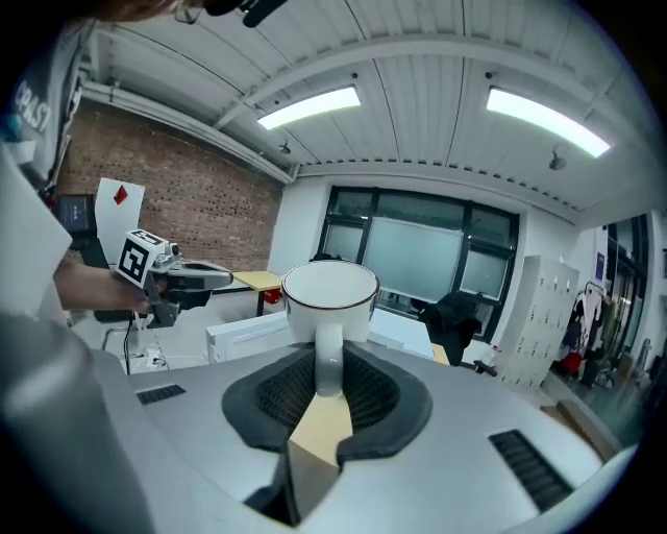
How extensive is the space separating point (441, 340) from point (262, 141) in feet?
12.396

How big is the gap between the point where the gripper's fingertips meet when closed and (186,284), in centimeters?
23.8

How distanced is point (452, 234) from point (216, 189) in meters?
4.075

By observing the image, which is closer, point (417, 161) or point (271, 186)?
point (417, 161)

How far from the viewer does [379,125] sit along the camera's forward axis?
1572mm

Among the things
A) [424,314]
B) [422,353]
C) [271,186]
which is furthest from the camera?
[271,186]

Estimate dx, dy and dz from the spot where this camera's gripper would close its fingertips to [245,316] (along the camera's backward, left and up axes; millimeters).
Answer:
(-2084, 1316, -752)

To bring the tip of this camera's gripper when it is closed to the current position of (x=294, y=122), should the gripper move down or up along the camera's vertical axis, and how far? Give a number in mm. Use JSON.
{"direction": "up", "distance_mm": 2078}

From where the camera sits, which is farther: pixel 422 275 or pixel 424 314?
pixel 422 275

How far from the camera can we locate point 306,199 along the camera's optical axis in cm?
318.2

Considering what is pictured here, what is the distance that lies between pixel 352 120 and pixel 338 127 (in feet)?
0.892

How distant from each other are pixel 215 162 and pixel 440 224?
13.020ft

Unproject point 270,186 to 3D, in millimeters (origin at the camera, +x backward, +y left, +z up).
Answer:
(-3134, 1339, 1710)

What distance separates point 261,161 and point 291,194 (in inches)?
42.48

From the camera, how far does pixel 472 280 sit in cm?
208.8

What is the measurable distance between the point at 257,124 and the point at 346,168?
168.5 cm

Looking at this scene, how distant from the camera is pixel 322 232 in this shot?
3.271 metres

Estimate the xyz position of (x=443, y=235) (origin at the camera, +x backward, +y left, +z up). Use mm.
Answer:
(-2350, -1910, 496)

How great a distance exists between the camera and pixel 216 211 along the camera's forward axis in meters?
2.296

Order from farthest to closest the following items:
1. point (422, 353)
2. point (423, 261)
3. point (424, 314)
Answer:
point (423, 261)
point (424, 314)
point (422, 353)

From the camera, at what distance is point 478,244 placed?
203.4cm

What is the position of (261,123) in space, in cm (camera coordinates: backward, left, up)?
(-140.4, 83.2, 166.0)

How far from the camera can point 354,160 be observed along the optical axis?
2.554m

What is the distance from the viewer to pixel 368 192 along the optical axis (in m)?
2.970

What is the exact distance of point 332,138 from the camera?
204.4 cm

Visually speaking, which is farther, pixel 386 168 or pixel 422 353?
pixel 386 168

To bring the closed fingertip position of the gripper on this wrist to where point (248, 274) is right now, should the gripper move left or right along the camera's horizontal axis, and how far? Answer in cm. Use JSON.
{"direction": "left", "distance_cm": 105.7}
